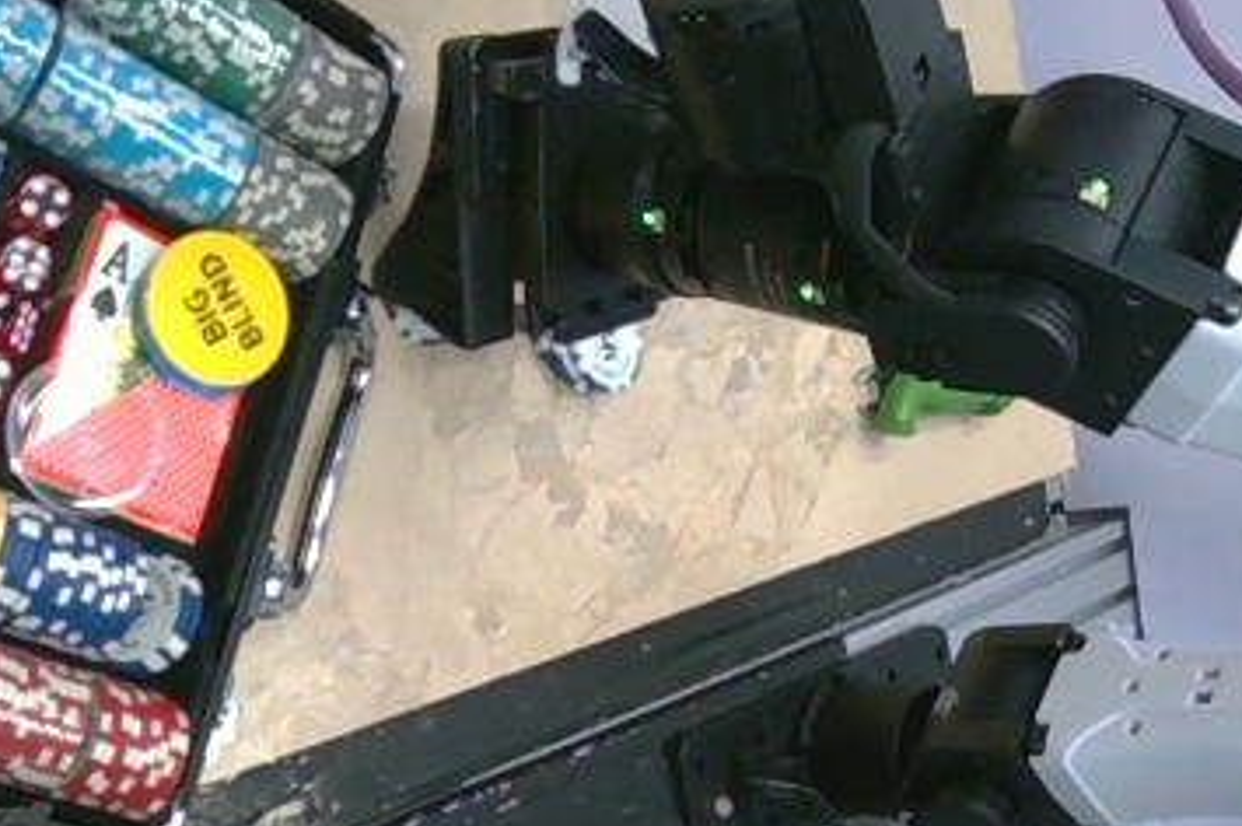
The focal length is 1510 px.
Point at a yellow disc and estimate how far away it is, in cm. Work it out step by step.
Location: (222, 299)
Endpoints: (215, 232), (215, 390)
Size in the image = 390 - 232 = 158 px
Real size ≈ 5.1 cm
Distance from the camera = focal length × real size / size in the image = 1510 × 5.1 / 158 = 48.7 cm
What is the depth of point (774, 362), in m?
0.716
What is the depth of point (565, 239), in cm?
48.8
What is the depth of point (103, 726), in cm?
45.2
